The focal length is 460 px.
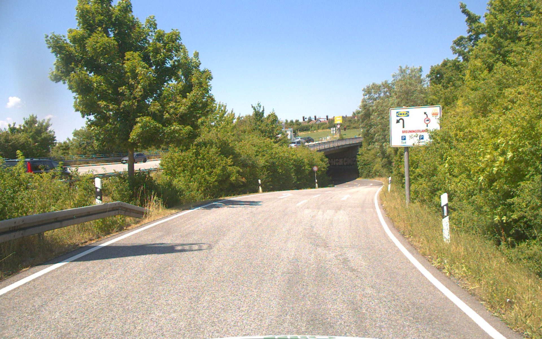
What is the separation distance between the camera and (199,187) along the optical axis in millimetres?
24475

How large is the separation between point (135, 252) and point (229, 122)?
93.1 ft

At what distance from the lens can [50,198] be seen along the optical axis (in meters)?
10.8

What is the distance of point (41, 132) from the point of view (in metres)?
59.2

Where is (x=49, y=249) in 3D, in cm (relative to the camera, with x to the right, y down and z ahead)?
(-383, 134, 773)

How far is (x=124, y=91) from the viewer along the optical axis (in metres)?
15.7

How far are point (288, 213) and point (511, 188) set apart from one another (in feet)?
25.6

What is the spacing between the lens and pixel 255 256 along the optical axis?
7.64 m

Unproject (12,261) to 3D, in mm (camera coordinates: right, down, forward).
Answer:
(-3843, 1315, 6667)

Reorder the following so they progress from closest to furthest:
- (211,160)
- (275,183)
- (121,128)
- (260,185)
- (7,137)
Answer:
(121,128), (211,160), (260,185), (275,183), (7,137)

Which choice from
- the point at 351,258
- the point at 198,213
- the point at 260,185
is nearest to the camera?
the point at 351,258

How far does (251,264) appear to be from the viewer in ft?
23.2

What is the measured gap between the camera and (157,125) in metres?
15.0

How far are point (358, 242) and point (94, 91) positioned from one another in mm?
10245

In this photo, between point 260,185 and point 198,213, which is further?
point 260,185

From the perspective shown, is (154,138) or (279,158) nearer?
(154,138)

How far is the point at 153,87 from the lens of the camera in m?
16.6

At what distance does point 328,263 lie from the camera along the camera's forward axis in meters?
7.22

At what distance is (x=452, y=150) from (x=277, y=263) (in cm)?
860

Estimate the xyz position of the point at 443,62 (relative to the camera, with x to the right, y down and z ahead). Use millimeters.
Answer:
(10345, -6139, 28045)

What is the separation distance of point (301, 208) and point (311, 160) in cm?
3864

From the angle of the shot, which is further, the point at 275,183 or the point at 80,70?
the point at 275,183

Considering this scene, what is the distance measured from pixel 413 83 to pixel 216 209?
33.2 metres
